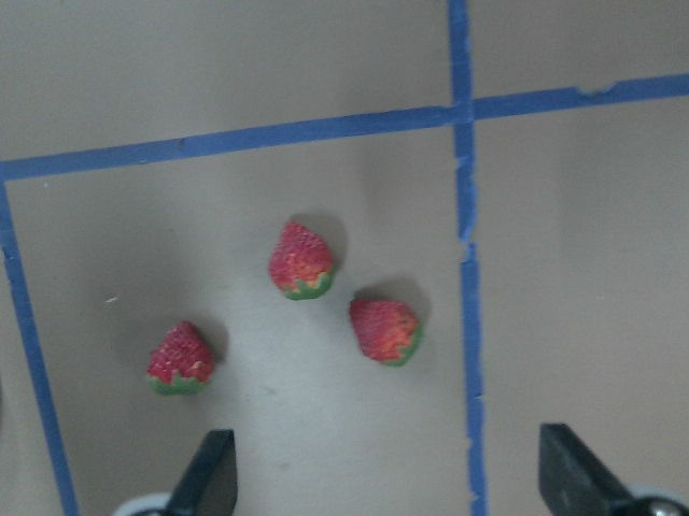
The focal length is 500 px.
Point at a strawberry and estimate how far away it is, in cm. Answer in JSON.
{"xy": [180, 366], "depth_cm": 24.9}
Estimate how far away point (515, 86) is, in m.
0.24
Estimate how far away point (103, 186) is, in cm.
25.5
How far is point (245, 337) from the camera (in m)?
0.27
